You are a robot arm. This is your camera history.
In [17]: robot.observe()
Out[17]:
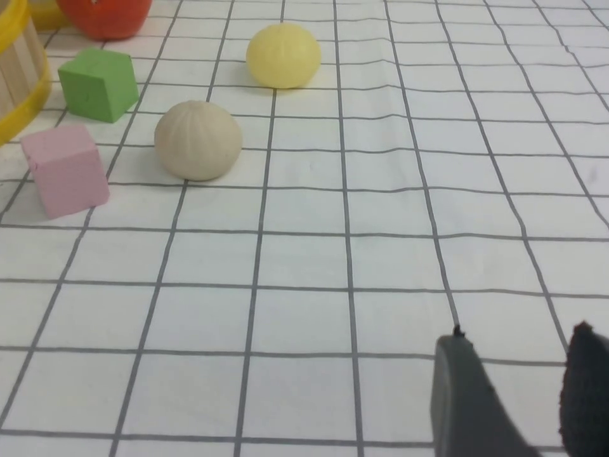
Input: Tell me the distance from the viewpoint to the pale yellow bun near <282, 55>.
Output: ~41.0 cm.
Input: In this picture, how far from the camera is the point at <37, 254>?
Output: ~30.1 cm.
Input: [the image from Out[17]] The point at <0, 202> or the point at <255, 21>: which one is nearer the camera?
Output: The point at <0, 202>.
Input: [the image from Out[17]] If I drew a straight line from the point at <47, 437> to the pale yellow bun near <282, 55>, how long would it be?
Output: ~28.9 cm.
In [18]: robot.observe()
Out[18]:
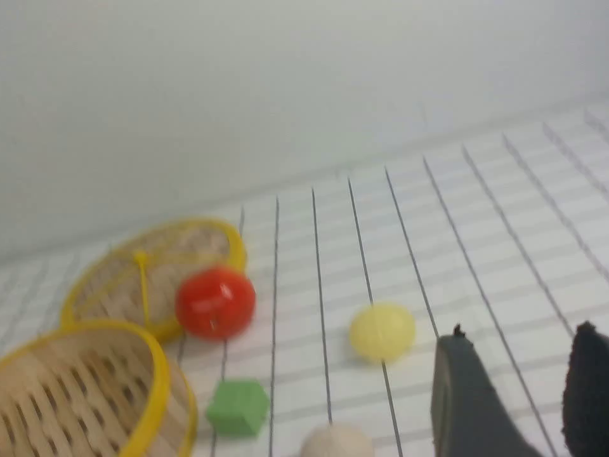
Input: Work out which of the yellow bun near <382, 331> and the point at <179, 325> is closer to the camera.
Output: The yellow bun near <382, 331>.
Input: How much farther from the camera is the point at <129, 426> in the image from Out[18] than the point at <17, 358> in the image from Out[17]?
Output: 21.4 cm.
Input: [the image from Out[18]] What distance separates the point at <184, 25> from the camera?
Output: ~62.9 cm.
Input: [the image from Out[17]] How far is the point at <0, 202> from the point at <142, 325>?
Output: ~13.3 cm.
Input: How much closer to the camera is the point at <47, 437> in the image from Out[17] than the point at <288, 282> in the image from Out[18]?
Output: 37.4 cm.
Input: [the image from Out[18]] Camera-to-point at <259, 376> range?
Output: ~50.5 cm.
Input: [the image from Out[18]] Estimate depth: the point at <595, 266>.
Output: ~48.7 cm.
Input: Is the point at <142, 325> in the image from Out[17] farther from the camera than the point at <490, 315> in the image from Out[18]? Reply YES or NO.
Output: NO.
